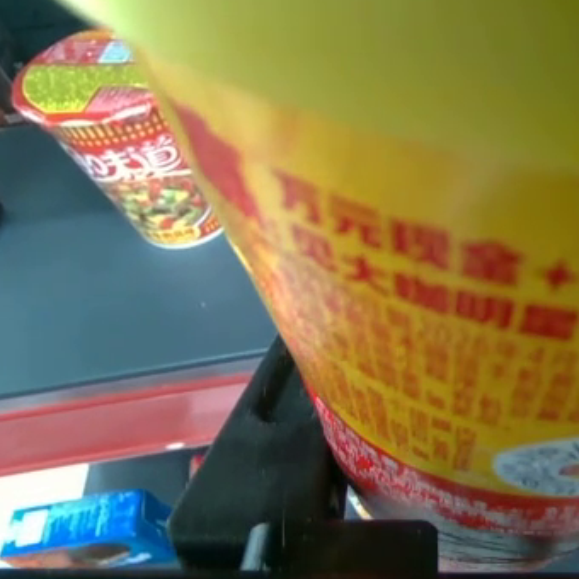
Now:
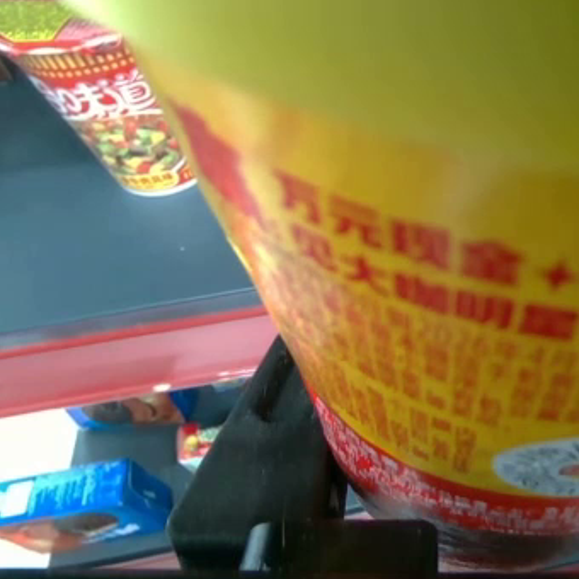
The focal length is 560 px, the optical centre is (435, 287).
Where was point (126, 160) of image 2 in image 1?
[150, 217]
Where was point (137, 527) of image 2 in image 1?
[148, 555]
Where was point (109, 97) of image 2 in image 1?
[136, 162]
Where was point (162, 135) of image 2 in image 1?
[186, 194]
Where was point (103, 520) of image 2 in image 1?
[115, 549]
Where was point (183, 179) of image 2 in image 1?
[204, 232]
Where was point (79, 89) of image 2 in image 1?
[106, 155]
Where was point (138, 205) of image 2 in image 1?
[160, 258]
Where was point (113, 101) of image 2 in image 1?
[139, 165]
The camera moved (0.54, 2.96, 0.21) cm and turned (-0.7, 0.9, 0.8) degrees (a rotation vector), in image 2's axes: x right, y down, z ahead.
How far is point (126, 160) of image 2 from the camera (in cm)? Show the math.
Same point in image 1: (150, 217)
Lens distortion: small
Corrected for the turn = (150, 217) rotated by (0.7, -0.9, -0.8) degrees = (137, 214)
Parallax in y = 214 - 160 = 54 px
Pixels from centre = 214 - 287 = -73 px
Depth = (focal length · move down - pixels from centre · move ahead) / parallax = (560 · 2.96 - (-73) · 0.21) / 54 = (1657.6 - (-15.33)) / 54 = 1672.93 / 54 = 31.0 cm
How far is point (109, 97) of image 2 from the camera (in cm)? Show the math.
Same point in image 1: (136, 162)
Lens distortion: small
Corrected for the turn = (136, 162) rotated by (0.7, -0.9, -0.8) degrees = (122, 158)
Parallax in y = 158 - 97 = 61 px
Pixels from centre = 158 - 287 = -129 px
Depth = (focal length · move down - pixels from centre · move ahead) / parallax = (560 · 2.96 - (-129) · 0.21) / 61 = (1657.6 - (-27.09)) / 61 = 1684.69 / 61 = 27.6 cm
